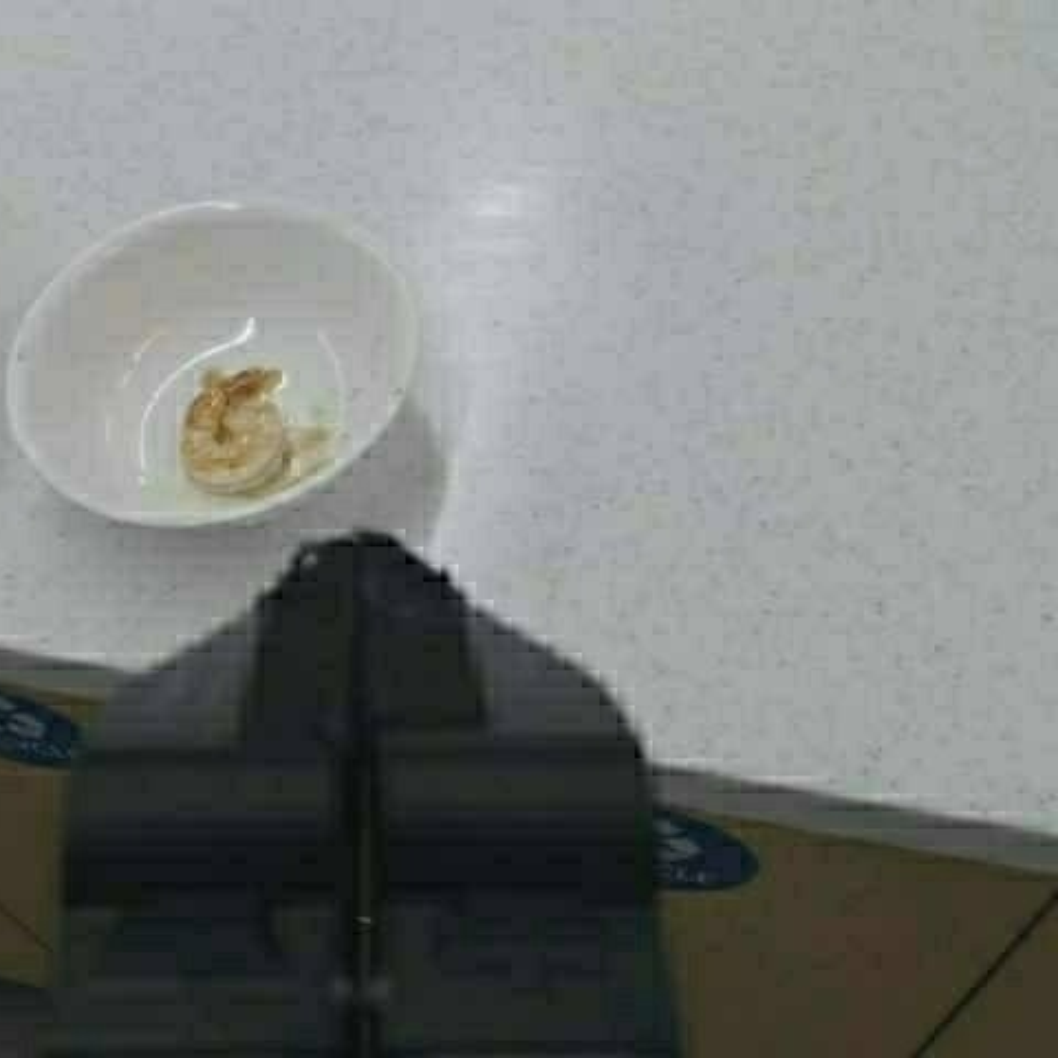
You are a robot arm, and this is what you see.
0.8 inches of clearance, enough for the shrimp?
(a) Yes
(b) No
(b) No
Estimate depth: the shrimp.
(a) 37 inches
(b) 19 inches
(b) 19 inches
